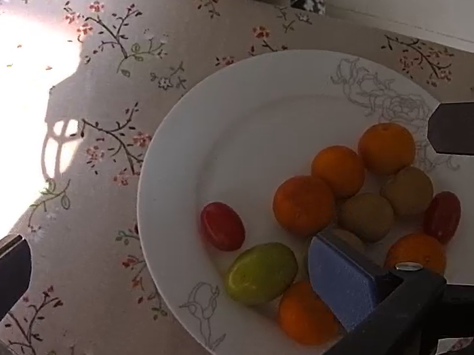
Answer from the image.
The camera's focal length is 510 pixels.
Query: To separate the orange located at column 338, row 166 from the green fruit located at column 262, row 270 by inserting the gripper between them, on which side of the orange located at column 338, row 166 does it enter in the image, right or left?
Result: Left.
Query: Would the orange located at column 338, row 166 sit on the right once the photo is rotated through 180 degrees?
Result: No.
